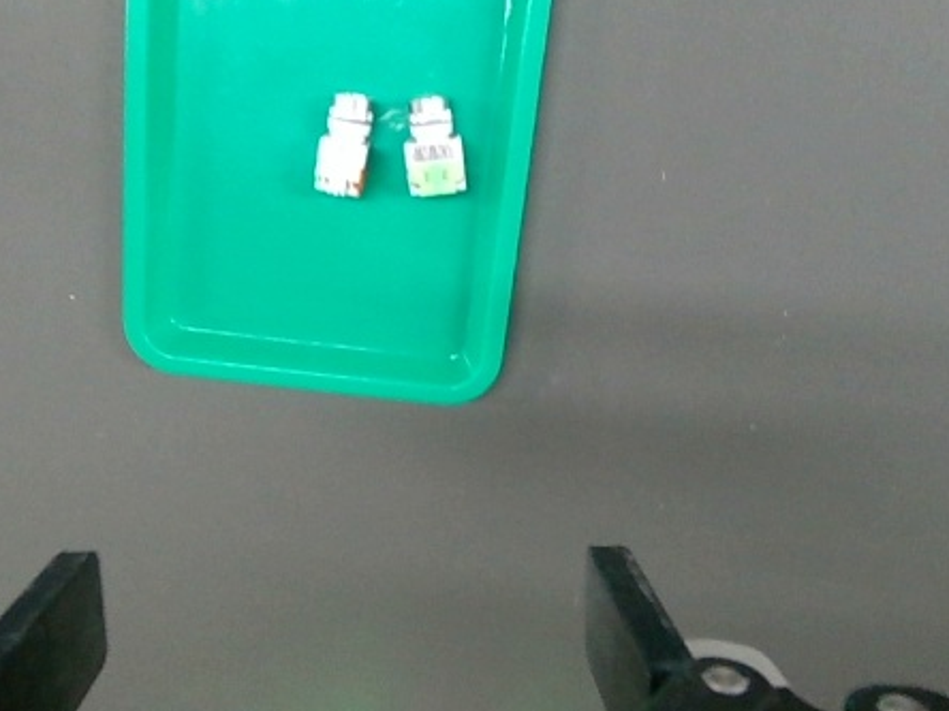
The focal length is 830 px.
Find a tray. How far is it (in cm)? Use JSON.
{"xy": [201, 282], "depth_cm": 59.5}
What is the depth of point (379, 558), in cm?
64.7
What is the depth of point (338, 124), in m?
0.534
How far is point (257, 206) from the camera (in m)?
0.579
